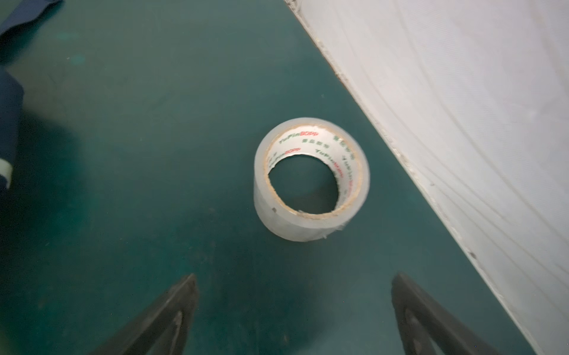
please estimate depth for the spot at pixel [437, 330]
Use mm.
63 millimetres.

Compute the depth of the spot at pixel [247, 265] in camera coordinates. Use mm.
161 millimetres.

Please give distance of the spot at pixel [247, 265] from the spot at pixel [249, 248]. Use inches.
0.5 inches.

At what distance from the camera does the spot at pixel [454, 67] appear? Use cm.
18.9 centimetres.

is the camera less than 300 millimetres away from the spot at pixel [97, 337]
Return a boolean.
True

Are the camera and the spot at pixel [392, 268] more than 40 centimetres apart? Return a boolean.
False

